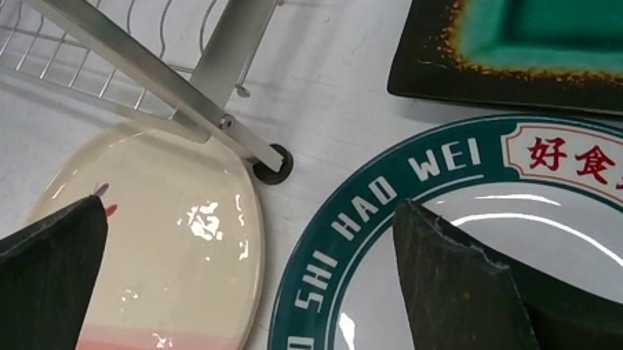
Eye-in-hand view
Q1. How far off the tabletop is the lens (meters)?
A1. 0.253 meters

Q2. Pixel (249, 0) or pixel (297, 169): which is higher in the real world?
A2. Pixel (249, 0)

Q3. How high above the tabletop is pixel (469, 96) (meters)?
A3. 0.019 meters

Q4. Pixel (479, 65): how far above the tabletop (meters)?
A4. 0.017 meters

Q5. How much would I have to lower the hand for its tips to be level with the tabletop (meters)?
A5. 0.133 meters

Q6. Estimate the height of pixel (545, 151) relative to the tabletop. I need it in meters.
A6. 0.016 meters

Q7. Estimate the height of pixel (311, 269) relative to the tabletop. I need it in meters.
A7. 0.018 meters

